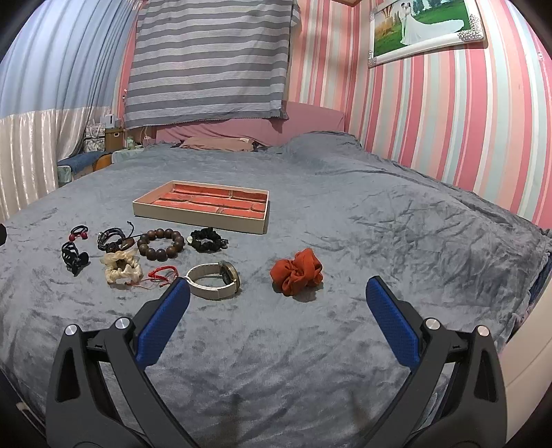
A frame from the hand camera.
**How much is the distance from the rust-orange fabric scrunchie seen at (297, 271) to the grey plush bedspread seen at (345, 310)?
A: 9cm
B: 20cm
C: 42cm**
A

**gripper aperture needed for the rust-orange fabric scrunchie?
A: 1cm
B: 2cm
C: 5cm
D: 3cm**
C

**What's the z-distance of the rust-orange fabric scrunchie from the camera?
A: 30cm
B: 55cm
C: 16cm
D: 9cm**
A

